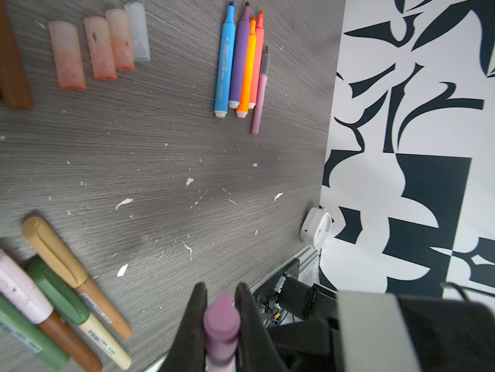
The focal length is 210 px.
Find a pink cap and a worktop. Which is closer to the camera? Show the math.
Pink cap: at (220, 319), depth ≈ 6.9 cm
Worktop: at (172, 144), depth ≈ 21.6 cm
Depths: 6.9 < 21.6
Closer to the camera: pink cap
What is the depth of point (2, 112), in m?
0.125
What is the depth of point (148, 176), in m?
0.201
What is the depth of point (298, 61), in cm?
40.5
